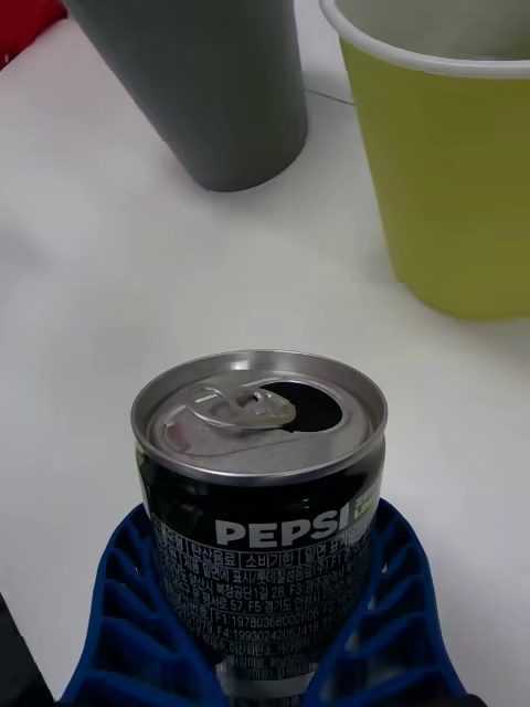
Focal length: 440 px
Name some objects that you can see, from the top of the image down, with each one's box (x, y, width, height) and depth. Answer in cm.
yellow-green paper cup: [320, 0, 210, 318], 16.8 cm
gray cup: [65, 0, 242, 191], 37.0 cm

